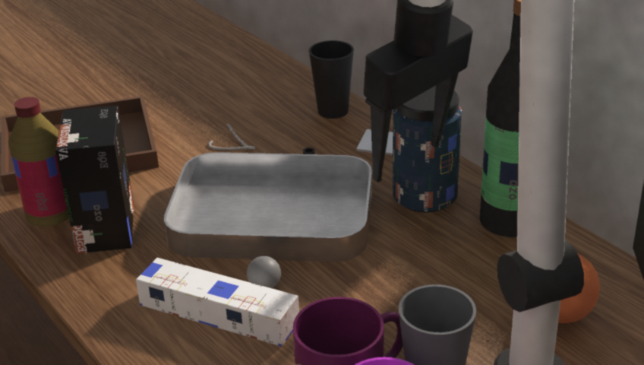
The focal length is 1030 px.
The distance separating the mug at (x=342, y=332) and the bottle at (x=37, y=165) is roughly 0.47 m.
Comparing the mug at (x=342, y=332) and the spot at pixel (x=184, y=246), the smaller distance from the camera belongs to the mug at (x=342, y=332).
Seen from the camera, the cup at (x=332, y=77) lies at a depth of 1.49 m.
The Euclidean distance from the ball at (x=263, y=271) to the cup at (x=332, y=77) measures 0.41 m.
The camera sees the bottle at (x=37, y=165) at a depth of 1.28 m.
